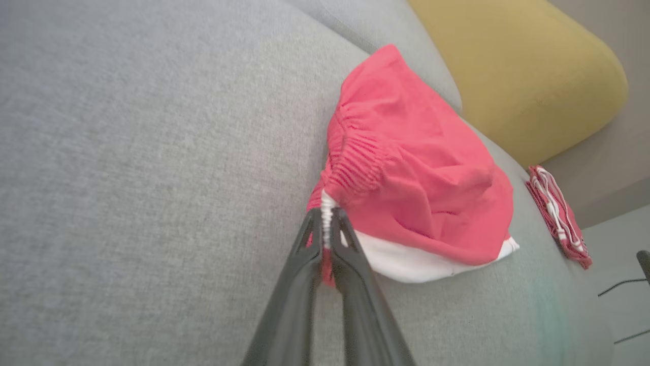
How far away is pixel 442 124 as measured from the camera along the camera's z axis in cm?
24.3

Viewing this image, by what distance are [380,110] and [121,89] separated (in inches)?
6.32

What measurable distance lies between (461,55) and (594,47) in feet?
1.274

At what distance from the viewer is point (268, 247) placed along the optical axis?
138mm

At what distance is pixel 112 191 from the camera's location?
0.110 meters

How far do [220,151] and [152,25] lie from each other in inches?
4.27

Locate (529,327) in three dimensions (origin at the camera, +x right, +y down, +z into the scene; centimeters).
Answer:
(22.1, 14.4, 25.7)

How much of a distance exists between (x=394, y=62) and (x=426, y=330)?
21.7 cm

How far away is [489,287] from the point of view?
0.780ft

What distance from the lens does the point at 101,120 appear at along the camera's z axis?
0.391 ft

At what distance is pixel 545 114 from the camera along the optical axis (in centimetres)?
66.5

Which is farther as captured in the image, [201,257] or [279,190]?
[279,190]

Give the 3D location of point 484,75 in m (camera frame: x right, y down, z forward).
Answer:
(0.518, -0.385, 0.790)

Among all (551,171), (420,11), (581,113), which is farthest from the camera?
(420,11)

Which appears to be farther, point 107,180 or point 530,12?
point 530,12

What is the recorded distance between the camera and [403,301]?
174mm

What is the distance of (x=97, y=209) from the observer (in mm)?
104

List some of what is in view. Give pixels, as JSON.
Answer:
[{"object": "garment", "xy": [416, 172]}]
